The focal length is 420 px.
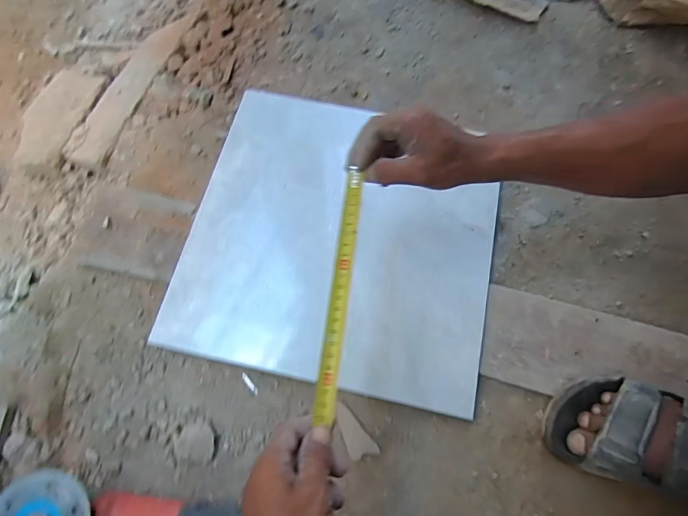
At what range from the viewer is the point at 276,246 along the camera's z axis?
562 mm

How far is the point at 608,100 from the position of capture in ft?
2.15

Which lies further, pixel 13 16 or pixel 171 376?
pixel 13 16

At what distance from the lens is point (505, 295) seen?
1.770 ft

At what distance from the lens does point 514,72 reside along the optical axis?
68.1 cm

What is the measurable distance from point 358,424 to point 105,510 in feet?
0.89

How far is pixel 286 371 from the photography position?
500mm

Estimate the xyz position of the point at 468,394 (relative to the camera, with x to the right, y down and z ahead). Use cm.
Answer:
(14.6, 16.0, 48.7)

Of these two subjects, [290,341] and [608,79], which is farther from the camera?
[608,79]

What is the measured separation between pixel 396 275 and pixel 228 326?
22.0cm

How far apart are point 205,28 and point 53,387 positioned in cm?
60.4

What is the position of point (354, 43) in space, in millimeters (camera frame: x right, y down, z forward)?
(17, -352, 682)

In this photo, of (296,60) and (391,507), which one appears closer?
(391,507)

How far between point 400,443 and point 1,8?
122.5 cm

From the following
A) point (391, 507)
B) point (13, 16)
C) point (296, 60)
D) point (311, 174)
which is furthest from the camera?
point (13, 16)

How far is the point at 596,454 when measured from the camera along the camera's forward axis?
450 mm

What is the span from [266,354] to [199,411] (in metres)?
0.10

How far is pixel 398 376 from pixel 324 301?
0.13 metres

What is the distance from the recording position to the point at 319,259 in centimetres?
55.3

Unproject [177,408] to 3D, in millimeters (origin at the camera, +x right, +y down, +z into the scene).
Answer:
(-201, 181, 502)

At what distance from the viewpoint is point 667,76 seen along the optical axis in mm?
684

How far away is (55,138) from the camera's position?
0.68 metres

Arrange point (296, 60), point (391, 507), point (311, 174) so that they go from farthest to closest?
point (296, 60)
point (311, 174)
point (391, 507)
